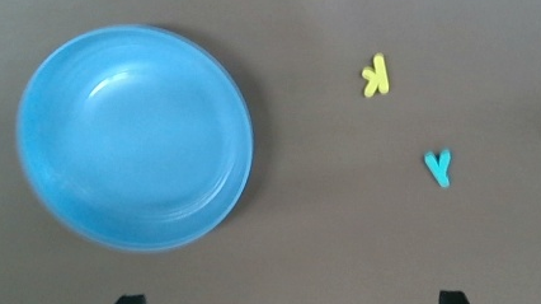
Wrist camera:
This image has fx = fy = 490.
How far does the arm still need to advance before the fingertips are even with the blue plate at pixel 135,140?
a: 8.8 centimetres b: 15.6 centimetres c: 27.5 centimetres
c: 27.5 centimetres
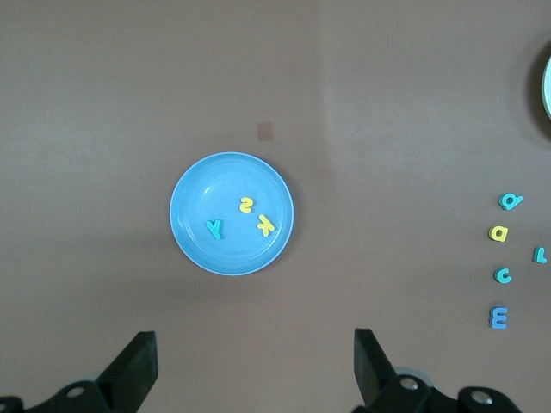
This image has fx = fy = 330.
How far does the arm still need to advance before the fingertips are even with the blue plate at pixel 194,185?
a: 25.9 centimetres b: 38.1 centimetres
b: 38.1 centimetres
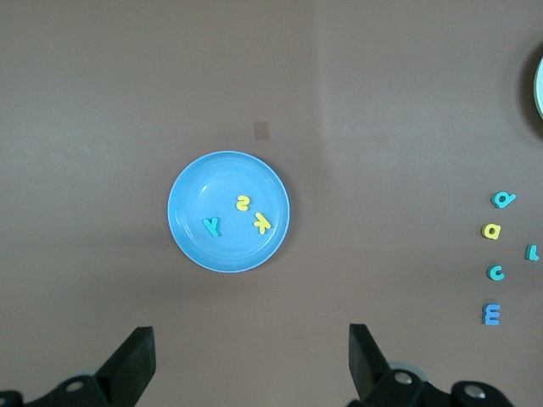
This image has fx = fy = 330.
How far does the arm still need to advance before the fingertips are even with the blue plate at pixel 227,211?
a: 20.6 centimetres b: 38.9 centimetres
b: 38.9 centimetres
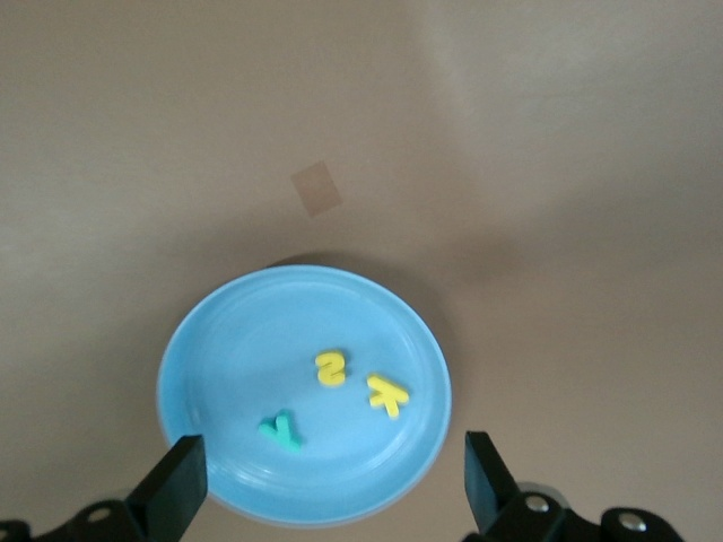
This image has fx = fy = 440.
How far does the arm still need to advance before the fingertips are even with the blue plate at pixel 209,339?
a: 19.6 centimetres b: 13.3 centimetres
b: 13.3 centimetres
